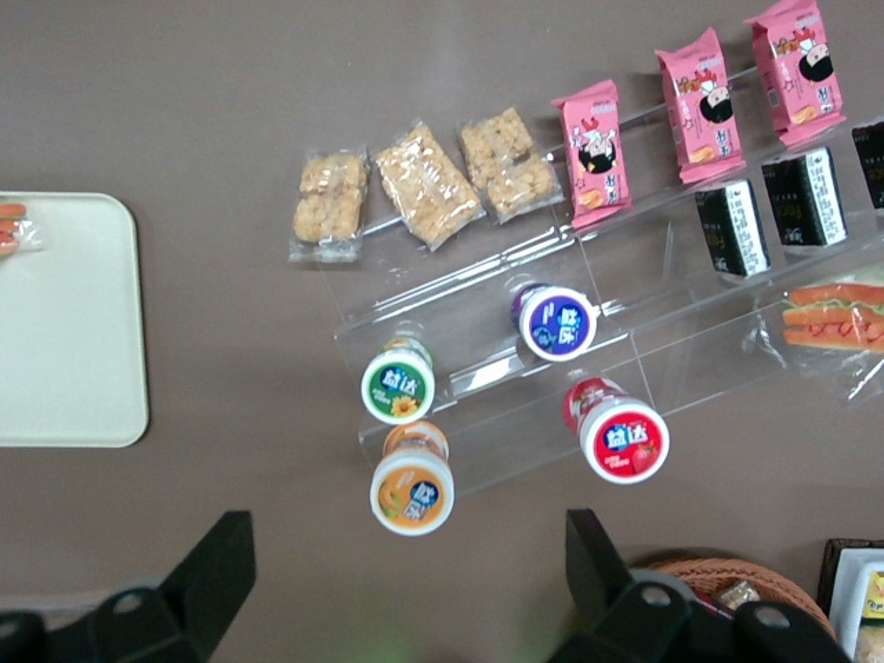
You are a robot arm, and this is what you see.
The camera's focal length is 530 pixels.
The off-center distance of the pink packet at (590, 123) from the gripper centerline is 0.134 meters to the right.
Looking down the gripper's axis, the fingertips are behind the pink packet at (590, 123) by 0.344 meters.
